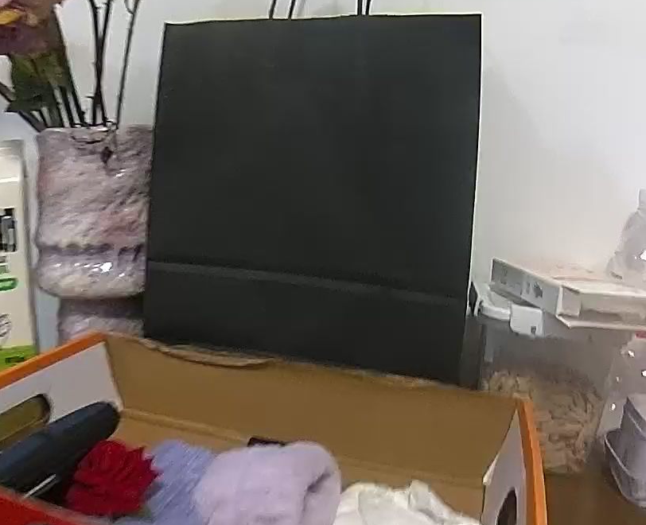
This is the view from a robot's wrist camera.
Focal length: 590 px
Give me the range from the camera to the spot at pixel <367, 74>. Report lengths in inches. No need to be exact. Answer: Around 16 in
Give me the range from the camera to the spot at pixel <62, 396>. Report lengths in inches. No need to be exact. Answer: Around 15 in
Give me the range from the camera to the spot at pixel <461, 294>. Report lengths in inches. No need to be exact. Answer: Around 16 in
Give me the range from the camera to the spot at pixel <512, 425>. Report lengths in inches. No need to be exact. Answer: Around 14 in
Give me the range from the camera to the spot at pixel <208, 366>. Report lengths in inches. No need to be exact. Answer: Around 17 in
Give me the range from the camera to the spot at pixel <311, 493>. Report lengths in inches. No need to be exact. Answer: Around 11 in
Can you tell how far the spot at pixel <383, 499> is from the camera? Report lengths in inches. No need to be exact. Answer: Around 13 in
